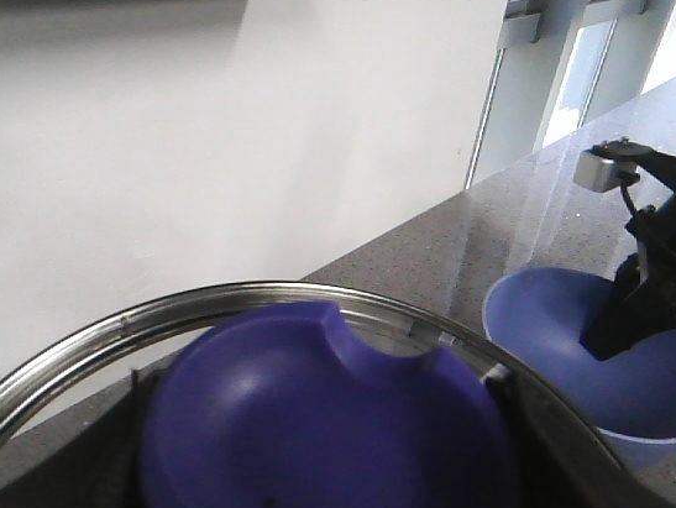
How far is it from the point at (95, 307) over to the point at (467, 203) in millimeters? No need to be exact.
510 millimeters
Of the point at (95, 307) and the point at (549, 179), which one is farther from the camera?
The point at (549, 179)
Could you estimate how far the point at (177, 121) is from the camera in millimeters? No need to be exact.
407 millimeters
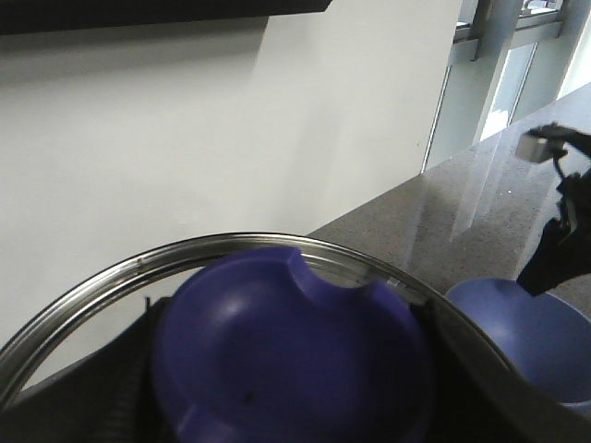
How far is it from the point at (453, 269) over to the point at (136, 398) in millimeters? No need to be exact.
567 millimeters
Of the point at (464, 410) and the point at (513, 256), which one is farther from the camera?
The point at (513, 256)
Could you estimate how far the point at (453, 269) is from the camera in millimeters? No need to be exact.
592 millimeters
